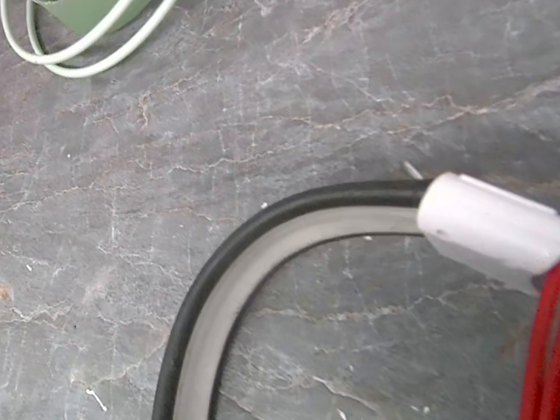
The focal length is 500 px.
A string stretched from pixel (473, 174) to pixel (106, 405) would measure 19 cm.
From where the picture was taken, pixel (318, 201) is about 19 cm away.
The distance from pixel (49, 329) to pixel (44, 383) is 3 cm.
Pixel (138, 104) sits 29 cm from the camera.
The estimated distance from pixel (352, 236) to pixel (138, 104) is 15 cm.
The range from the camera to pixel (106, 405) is 24 cm.
